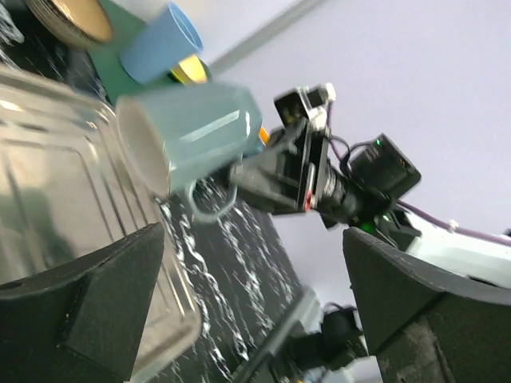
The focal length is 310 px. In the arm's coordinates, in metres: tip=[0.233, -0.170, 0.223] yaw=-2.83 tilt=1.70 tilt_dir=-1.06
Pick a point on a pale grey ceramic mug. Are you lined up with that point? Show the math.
Pale grey ceramic mug: pixel (181, 133)
Going straight down, the gripper lands at: (0, 356)
Error right in the image: about -0.035 m, after correcting for the viewing angle (in raw pixels, the point is right of the landing spot)
Error up in the image: about 0.095 m
Image right, in the arm's axes = (cos(yaw), sin(yaw)) = (cos(-2.83), sin(-2.83)) = (-0.952, -0.307)
Image up, in the arm's axes = (-sin(yaw), cos(yaw)) = (0.307, -0.952)
Move = error right * image right + error up * image up = -0.035 * (-0.952, -0.307) + 0.095 * (0.307, -0.952) = (0.062, -0.080) m
Target = tip + move = (0.233, -0.170) + (0.062, -0.080) = (0.295, -0.250) m
Length of the move = sqrt(0.062^2 + (-0.080)^2) = 0.101 m
Lined up (within 0.02 m)? 0.101 >= 0.02, so no
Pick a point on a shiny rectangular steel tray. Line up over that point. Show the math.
Shiny rectangular steel tray: pixel (72, 199)
Going straight down, the gripper lands at: (0, 356)
Error right in the image: about -0.029 m, after correcting for the viewing angle (in raw pixels, the point is right of the landing spot)
Error up in the image: about 0.152 m
Image right, in the arm's axes = (cos(yaw), sin(yaw)) = (cos(-2.83), sin(-2.83)) = (-0.952, -0.307)
Image up, in the arm's axes = (-sin(yaw), cos(yaw)) = (0.307, -0.952)
Move = error right * image right + error up * image up = -0.029 * (-0.952, -0.307) + 0.152 * (0.307, -0.952) = (0.074, -0.136) m
Target = tip + move = (0.233, -0.170) + (0.074, -0.136) = (0.307, -0.306) m
Length of the move = sqrt(0.074^2 + (-0.136)^2) = 0.155 m
Lined up before moving (within 0.02 m)? 0.155 >= 0.02, so no
